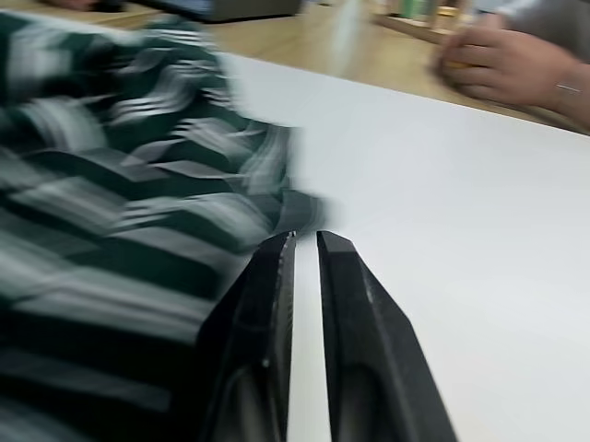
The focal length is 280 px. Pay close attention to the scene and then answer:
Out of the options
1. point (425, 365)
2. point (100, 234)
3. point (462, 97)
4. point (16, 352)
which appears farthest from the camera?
point (462, 97)

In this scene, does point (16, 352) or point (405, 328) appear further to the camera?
point (16, 352)

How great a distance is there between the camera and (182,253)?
126 millimetres

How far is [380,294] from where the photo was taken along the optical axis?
6.5 cm

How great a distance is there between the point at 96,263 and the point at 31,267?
0.93 inches

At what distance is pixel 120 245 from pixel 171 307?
0.04 metres

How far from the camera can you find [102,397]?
0.09 meters

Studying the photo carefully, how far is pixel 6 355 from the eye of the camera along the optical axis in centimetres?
9.3

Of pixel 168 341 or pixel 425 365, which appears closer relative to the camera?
pixel 425 365

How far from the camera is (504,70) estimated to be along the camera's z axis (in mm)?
342

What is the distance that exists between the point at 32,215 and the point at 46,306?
0.05 meters

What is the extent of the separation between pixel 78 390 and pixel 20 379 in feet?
0.06

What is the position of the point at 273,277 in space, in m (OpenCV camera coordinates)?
(-0.005, 0.010, 0.068)

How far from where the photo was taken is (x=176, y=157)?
164mm

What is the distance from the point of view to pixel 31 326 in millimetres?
98

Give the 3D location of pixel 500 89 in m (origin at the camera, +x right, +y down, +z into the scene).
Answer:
(0.261, -0.185, 0.355)

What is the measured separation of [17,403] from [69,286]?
0.04 metres

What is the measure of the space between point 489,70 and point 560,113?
10.2cm

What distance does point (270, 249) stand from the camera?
0.08 metres

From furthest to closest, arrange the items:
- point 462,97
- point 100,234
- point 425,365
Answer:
point 462,97 → point 100,234 → point 425,365

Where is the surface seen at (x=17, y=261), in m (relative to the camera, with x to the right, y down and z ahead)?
(-0.114, 0.011, 0.114)

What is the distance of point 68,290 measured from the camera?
4.27 inches

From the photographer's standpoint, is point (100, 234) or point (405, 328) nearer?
point (405, 328)
